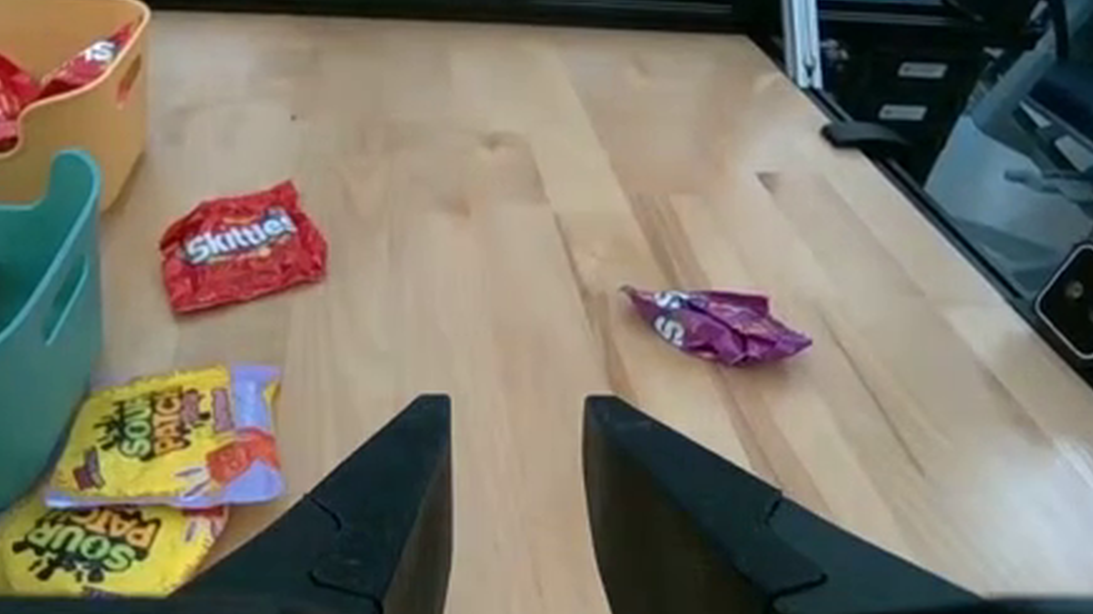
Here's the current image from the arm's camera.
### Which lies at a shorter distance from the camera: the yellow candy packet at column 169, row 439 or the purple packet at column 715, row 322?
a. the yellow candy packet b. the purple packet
a.

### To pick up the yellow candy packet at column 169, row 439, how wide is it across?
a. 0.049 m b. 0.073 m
b.

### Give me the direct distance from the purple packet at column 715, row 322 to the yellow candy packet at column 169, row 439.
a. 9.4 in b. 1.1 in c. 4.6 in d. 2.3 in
a.

